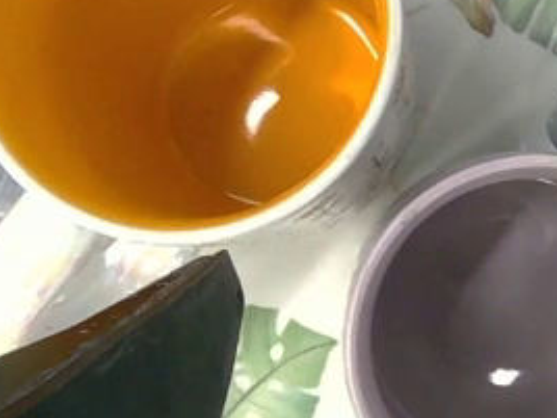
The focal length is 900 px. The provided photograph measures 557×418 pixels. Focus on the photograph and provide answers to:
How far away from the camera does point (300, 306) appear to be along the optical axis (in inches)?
11.78

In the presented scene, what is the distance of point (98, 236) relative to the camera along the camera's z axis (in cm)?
19.9

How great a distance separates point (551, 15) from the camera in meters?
0.291

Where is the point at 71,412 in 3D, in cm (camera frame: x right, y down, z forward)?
(-2.0, 2.1, 10.0)

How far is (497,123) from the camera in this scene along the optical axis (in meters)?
0.290

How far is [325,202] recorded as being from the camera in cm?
19.4

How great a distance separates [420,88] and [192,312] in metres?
0.182

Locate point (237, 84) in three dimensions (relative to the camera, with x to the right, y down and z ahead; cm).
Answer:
(-1.2, -4.0, 29.7)

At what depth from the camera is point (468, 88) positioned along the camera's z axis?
0.294m

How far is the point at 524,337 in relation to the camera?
0.285 metres

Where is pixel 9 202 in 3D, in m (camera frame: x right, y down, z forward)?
(-0.084, -0.002, 0.319)

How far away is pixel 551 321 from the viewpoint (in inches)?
11.15

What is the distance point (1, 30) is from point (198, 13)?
0.316 ft

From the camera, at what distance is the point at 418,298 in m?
0.282

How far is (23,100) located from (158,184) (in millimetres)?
58

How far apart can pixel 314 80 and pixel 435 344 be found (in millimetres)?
93

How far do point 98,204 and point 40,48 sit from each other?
0.040 metres

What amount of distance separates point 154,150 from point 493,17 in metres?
0.117
